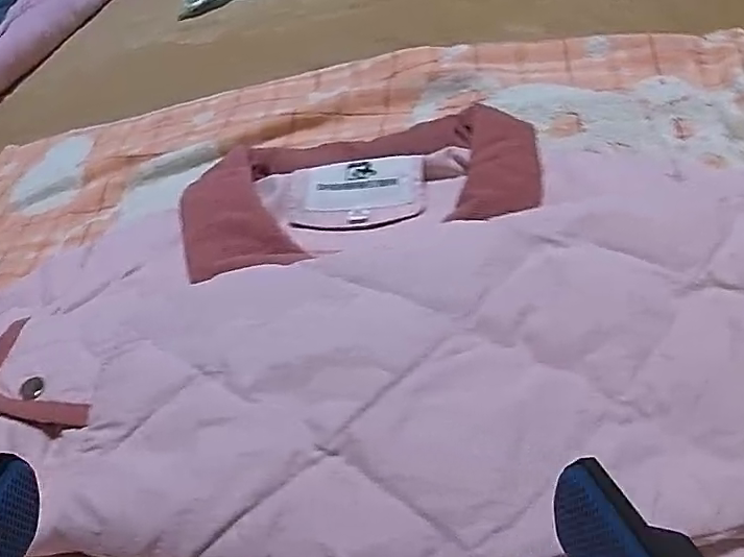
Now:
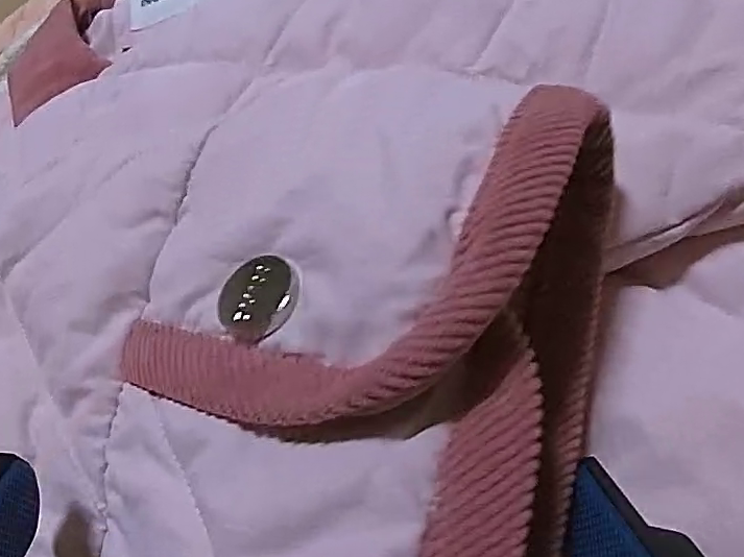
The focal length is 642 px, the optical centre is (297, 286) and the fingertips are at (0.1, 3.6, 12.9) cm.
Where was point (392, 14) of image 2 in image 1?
[572, 328]
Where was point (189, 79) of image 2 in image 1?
[398, 312]
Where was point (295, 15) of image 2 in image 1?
[494, 291]
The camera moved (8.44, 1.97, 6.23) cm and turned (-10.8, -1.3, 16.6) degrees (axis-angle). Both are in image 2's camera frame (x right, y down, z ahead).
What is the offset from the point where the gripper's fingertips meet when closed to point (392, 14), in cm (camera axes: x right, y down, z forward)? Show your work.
In image 1: (572, 328)
Lens distortion: too large to triangulate
Depth ≈ 17.9 cm
Right of the camera ≈ 2.9 cm
Down from the camera ≈ -8.2 cm
From the fingertips = (right, down, depth) - fingertips = (2.9, -8.2, 17.9) - (0.1, 3.6, 12.9) = (2.8, -11.8, 5.0) cm
Is that point where the fingertips would close? no
